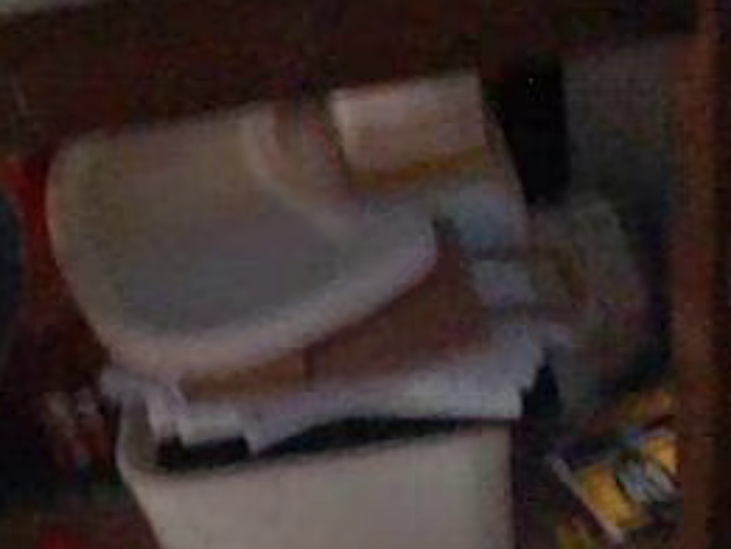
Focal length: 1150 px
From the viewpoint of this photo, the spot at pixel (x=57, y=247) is 97 cm away.
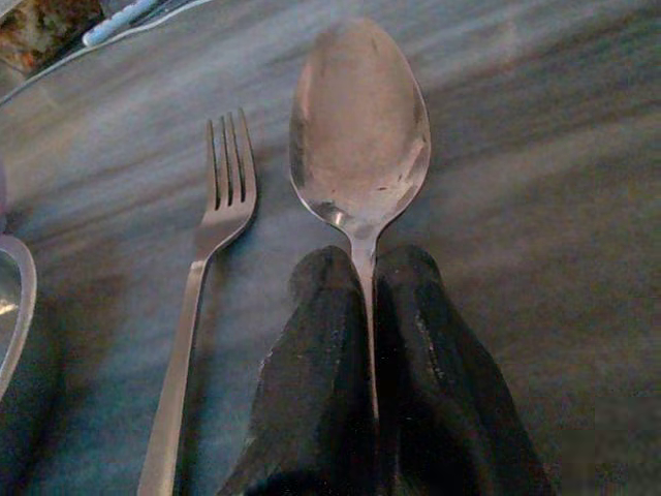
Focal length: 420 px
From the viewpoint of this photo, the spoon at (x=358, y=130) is 13 cm away.
